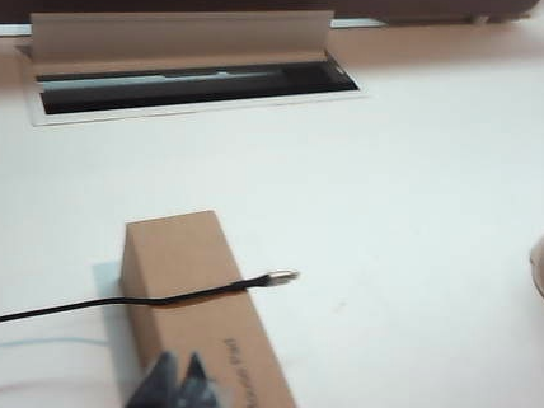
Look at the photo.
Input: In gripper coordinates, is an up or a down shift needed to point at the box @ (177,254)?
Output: Down
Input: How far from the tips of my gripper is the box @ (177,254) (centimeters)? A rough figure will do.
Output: Approximately 30 cm
